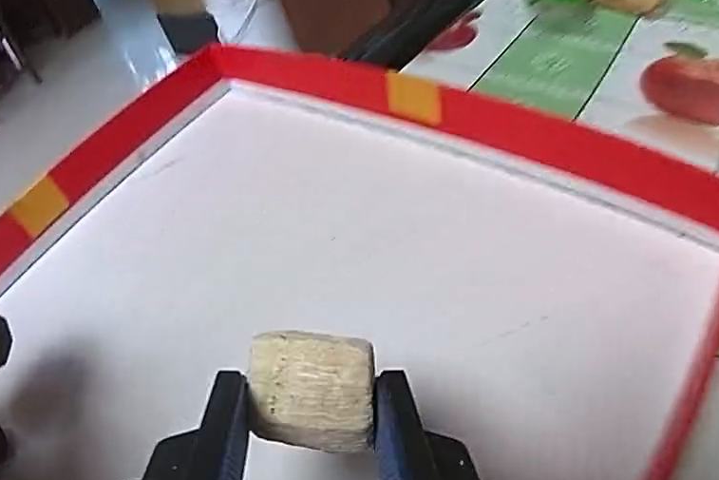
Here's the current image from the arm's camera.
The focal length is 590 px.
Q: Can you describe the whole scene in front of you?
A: My black gripper is holding a small, pale beige block above a white surface bordered by a red rim with yellow patches. Behind it is a green and white covering printed with fruit, and a pale floor shows at the upper left.
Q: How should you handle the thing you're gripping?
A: Hold it gently but firmly, without crushing it
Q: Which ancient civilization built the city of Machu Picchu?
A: The Inca
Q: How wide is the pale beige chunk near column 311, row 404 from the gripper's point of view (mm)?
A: 25
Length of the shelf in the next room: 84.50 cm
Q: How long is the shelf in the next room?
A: 84.50 cm
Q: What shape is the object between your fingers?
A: Roughly a rounded rectangular block
